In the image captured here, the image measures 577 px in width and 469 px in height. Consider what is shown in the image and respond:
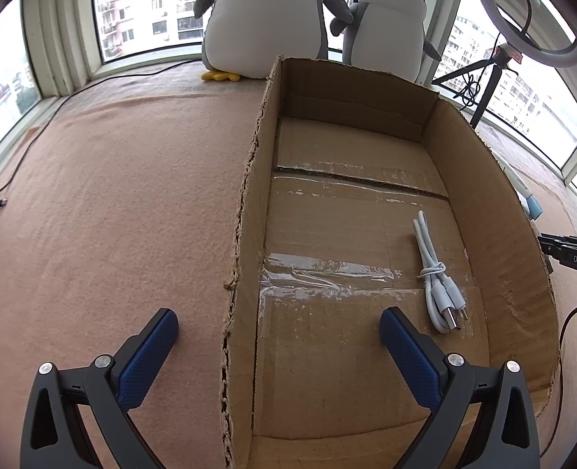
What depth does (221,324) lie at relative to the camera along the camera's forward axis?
0.109 metres

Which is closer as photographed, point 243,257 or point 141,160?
point 243,257

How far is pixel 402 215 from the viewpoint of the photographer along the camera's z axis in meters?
0.157

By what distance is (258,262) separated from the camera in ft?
0.353

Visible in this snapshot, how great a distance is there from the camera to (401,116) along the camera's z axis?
0.644 ft

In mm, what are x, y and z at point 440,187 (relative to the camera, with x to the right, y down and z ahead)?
(136, -42, 179)

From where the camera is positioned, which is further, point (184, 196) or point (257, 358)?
point (184, 196)

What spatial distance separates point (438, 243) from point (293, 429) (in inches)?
5.88

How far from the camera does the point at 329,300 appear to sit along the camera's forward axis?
0.387ft

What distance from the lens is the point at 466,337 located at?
0.109 meters

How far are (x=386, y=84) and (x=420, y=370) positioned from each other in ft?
0.719

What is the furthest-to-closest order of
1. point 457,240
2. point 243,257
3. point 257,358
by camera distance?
point 457,240
point 257,358
point 243,257

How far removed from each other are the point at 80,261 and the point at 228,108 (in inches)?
7.77

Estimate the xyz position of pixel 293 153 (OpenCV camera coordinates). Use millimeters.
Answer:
(4, -61, 174)

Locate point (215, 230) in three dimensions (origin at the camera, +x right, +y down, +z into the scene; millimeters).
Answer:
(-44, -2, 138)

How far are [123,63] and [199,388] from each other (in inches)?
21.81

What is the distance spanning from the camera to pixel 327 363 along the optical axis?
0.100 m

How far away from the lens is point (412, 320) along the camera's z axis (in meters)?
0.115

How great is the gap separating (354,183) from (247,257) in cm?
11.8

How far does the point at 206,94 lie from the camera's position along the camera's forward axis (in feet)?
0.771

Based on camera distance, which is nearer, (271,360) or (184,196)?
(271,360)

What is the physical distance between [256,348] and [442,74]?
55.6cm

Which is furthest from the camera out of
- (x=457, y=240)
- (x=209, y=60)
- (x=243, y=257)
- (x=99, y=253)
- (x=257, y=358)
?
(x=209, y=60)
